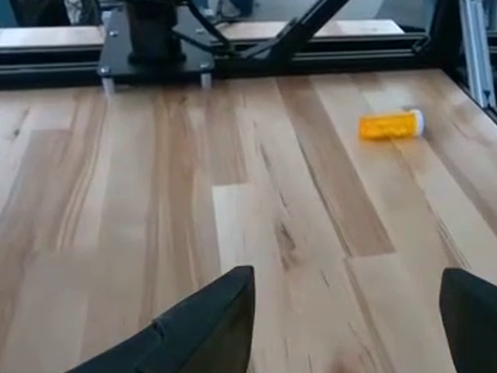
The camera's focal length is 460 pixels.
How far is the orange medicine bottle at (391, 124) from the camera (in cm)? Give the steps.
True size ≈ 6.5 cm
Edge pixels: (359, 126), (422, 123)
Size in the image = √((422 − 359)² + (126 − 123)²) = 63 px
Distance from the camera = focal length × true size / size in the image = 460 × 6.5 / 63 = 47.5 cm
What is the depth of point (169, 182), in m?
0.39
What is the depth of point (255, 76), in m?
0.55
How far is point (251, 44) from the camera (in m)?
0.57
